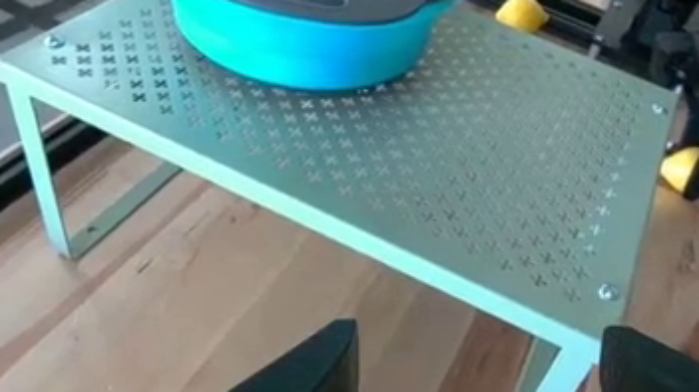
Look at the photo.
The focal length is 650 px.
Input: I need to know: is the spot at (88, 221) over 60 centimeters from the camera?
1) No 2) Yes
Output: 1) No
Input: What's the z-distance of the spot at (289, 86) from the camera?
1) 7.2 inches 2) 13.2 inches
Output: 2) 13.2 inches
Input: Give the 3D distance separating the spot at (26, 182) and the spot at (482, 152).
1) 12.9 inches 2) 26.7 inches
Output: 1) 12.9 inches
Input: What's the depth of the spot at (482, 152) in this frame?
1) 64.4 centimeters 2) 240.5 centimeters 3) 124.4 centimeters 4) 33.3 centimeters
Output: 4) 33.3 centimeters
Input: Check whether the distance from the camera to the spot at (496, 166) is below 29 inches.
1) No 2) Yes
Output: 2) Yes
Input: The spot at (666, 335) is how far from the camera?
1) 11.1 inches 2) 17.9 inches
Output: 2) 17.9 inches
